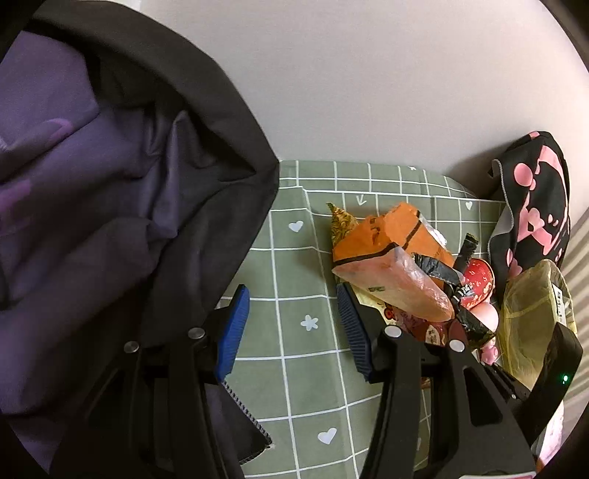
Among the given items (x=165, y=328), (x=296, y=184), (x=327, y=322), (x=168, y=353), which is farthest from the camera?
(x=296, y=184)

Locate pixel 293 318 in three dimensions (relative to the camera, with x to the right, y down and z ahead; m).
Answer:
(0.002, 0.068, 0.179)

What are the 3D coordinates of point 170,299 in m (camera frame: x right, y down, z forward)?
(-0.079, 0.041, 0.129)

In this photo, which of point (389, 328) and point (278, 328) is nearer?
point (389, 328)

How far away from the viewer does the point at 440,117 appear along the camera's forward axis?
0.725ft

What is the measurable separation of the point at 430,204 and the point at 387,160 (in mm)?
88

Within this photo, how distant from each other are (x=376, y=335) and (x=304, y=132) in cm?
23.2

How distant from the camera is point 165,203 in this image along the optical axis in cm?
15.3

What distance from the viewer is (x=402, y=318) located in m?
0.182

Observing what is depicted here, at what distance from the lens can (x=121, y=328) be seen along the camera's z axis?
11.5cm

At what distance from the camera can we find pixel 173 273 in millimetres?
140

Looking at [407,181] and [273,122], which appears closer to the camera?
[273,122]

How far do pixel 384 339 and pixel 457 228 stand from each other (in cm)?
29.6

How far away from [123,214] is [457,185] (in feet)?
1.444

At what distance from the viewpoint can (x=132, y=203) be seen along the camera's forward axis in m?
0.147

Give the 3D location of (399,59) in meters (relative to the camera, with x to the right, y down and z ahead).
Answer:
(0.116, -0.190, 0.165)

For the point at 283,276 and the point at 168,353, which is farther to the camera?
the point at 283,276

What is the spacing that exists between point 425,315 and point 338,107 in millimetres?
225

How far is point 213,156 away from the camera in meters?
0.209

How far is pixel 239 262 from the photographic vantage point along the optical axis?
0.638ft

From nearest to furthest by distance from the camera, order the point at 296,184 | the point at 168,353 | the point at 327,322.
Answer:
the point at 168,353 → the point at 327,322 → the point at 296,184

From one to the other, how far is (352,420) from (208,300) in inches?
6.06

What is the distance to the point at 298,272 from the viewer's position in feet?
0.676
